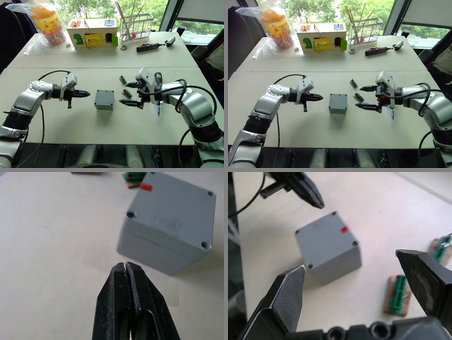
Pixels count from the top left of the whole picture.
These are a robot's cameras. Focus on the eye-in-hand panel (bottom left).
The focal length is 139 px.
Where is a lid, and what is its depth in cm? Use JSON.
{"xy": [175, 210], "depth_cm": 12.0}
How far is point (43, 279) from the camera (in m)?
0.13
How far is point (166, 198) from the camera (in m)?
0.13
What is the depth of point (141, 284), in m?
0.07
